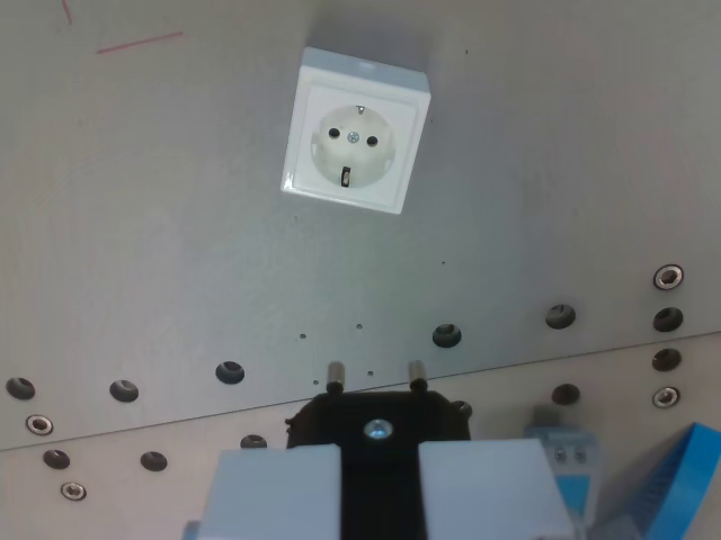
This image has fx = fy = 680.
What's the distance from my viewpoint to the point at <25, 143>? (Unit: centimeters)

37.0 cm

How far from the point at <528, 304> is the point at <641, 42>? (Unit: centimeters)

15.8 cm

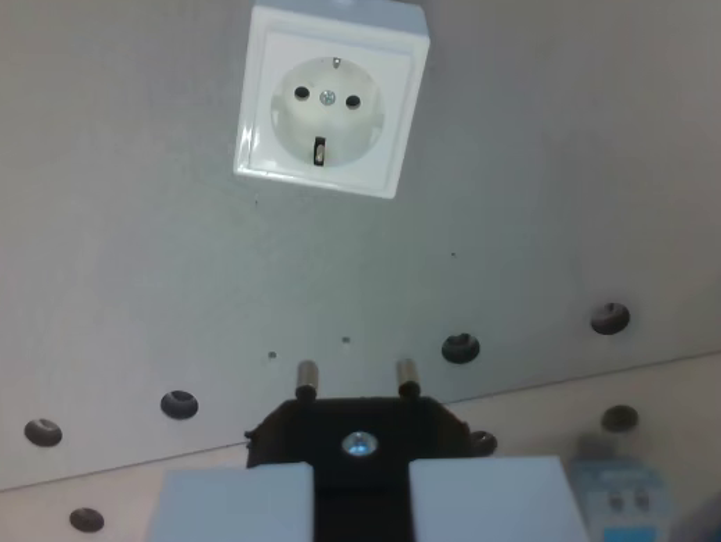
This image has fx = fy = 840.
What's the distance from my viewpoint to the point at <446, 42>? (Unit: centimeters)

33.1 cm

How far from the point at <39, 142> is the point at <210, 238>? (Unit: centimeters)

8.1 cm

